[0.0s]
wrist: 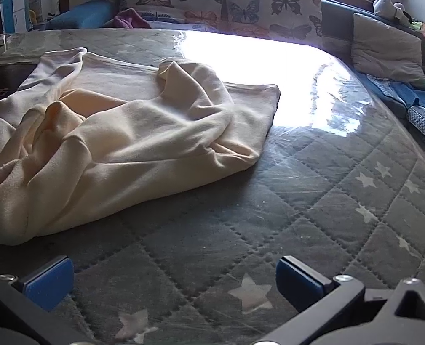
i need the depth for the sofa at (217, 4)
166.3 centimetres
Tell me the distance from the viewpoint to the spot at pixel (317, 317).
6.8 centimetres
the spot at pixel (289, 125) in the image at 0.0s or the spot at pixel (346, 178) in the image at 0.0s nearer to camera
the spot at pixel (346, 178) in the image at 0.0s
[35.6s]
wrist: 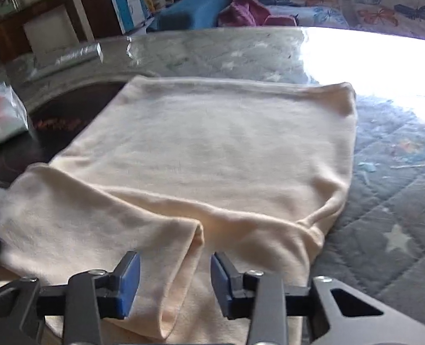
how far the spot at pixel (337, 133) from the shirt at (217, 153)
11.5 centimetres
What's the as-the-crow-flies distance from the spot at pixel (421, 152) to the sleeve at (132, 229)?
25.6 centimetres
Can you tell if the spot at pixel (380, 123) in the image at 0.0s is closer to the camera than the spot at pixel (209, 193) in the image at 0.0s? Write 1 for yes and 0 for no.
0
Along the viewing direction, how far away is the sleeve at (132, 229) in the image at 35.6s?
18.6 centimetres
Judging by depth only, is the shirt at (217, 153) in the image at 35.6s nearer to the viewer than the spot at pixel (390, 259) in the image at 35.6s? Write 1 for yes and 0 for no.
0
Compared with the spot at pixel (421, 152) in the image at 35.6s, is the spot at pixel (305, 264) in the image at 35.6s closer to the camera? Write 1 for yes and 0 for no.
1
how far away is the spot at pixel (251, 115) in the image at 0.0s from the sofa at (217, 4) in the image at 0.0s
164.1 centimetres
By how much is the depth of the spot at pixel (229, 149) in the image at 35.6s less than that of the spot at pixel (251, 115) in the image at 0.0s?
4.6 centimetres
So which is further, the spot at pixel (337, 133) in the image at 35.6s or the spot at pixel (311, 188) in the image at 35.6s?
the spot at pixel (337, 133) in the image at 35.6s
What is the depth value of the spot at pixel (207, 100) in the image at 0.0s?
31.3 centimetres
